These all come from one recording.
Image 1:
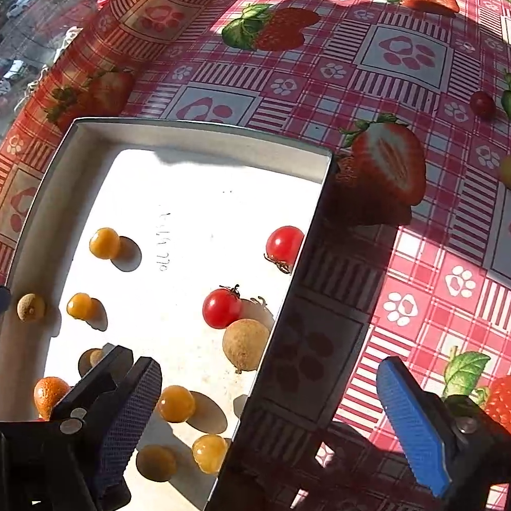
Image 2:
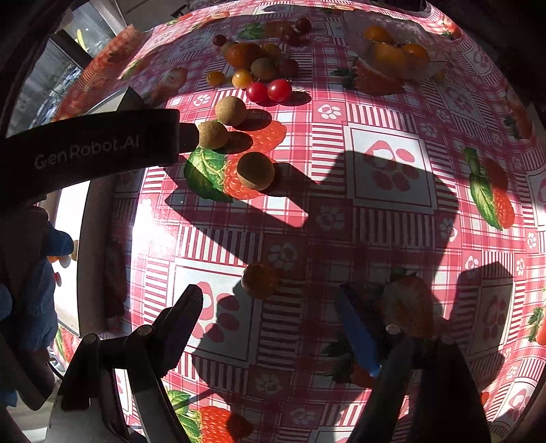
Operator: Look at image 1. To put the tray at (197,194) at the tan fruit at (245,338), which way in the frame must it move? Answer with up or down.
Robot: down
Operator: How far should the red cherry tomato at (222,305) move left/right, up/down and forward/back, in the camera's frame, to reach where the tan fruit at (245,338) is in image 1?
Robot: right by 1.2 centimeters, down by 1.5 centimeters, back by 0.8 centimeters
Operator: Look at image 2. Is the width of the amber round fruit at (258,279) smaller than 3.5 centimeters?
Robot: yes
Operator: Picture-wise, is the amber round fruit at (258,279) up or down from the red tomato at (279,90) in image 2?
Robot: down
